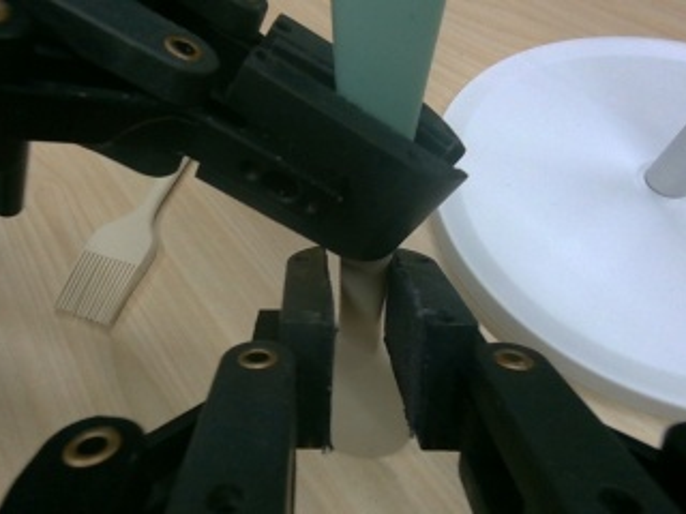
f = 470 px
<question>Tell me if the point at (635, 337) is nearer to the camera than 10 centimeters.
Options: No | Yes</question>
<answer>No</answer>
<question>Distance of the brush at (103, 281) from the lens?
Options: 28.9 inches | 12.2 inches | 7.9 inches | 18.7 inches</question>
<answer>7.9 inches</answer>
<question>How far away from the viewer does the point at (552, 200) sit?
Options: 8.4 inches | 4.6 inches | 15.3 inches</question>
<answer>8.4 inches</answer>
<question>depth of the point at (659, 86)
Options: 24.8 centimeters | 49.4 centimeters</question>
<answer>24.8 centimeters</answer>
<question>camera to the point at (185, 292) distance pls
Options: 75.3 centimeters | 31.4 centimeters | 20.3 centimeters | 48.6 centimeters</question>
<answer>20.3 centimeters</answer>
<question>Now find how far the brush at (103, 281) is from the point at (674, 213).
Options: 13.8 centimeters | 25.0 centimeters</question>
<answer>25.0 centimeters</answer>
